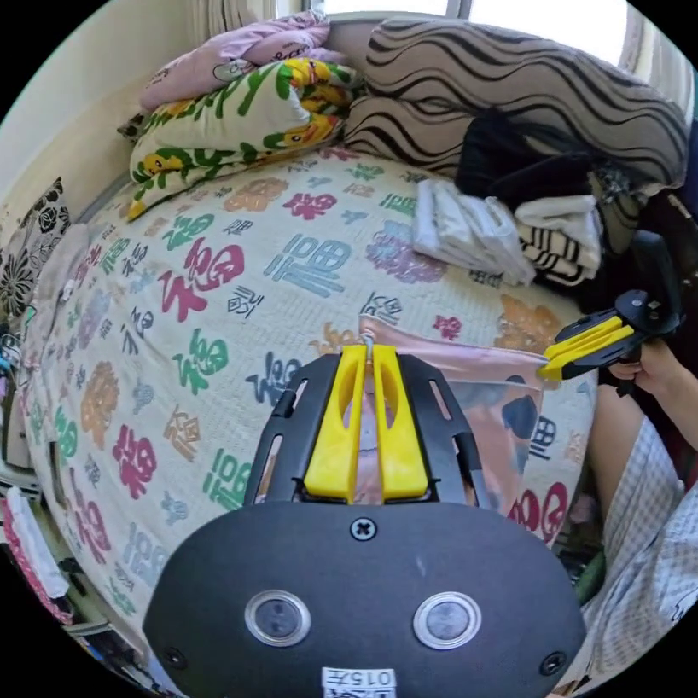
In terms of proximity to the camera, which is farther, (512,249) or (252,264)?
(252,264)

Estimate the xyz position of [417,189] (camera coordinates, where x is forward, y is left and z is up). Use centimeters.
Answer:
(55.3, -18.0, 43.6)

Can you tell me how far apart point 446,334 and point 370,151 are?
2.293 feet

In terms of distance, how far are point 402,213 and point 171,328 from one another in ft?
1.829

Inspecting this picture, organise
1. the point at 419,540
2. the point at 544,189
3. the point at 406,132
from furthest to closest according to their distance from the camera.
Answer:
the point at 406,132 → the point at 544,189 → the point at 419,540

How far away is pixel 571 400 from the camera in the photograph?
305 mm

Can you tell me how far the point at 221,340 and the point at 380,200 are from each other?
0.486 metres

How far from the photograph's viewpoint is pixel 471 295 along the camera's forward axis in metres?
0.400

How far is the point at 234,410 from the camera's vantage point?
0.337 metres

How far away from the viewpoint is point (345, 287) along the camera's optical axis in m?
0.413

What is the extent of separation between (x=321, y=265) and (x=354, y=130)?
2.004ft

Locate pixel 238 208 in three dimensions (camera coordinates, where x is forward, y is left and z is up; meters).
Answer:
(0.543, 0.303, 0.369)

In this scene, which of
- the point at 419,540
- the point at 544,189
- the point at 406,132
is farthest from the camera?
the point at 406,132

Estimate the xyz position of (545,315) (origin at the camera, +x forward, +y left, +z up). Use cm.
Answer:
(37.9, -39.6, 6.7)

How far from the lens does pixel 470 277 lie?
41.8cm

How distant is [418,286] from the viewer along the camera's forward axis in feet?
1.346

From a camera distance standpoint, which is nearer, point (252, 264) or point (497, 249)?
point (497, 249)

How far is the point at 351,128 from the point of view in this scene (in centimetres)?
61.2

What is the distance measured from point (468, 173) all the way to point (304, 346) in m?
0.499

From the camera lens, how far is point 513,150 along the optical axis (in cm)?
32.3

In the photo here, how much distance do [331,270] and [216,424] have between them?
0.328m

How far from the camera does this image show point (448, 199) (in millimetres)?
436

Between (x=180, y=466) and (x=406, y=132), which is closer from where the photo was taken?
(x=180, y=466)
